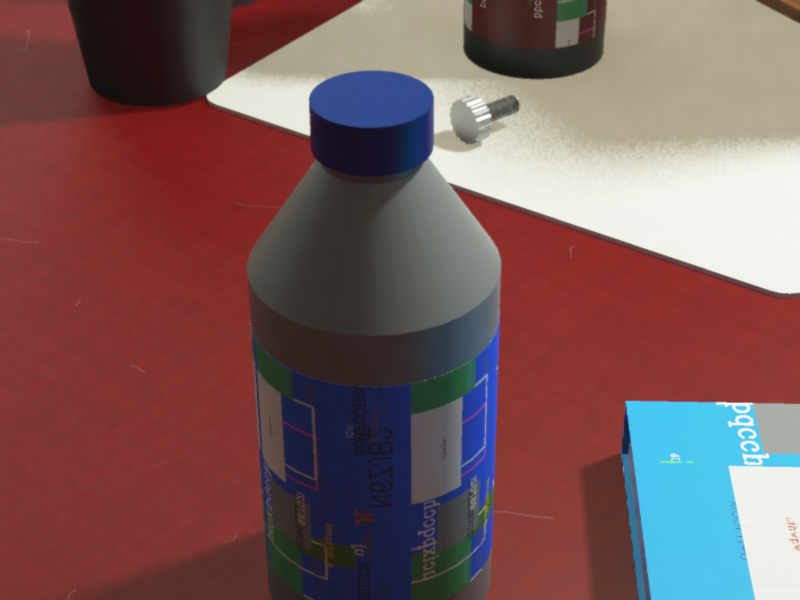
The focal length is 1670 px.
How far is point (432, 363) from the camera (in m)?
0.41
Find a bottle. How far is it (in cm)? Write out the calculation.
Position in the image: (375, 360)
Endpoints: (251, 335), (498, 335)
Span in pixels = 498 - 251 = 247 px
Real span: about 6.3 cm
Depth = focal length * real span / span in pixels = 1670 * 6.3 / 247 = 42.6 cm
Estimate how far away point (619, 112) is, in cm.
71.8
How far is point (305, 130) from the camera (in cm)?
70.6
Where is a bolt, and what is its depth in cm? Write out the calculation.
Position in the image: (479, 116)
Endpoints: (452, 126), (518, 101)
Span in pixels = sqrt((518 - 452)^2 + (126 - 101)^2) = 71 px
Real span: about 3.0 cm
Depth = focal length * real span / span in pixels = 1670 * 3.0 / 71 = 70.6 cm
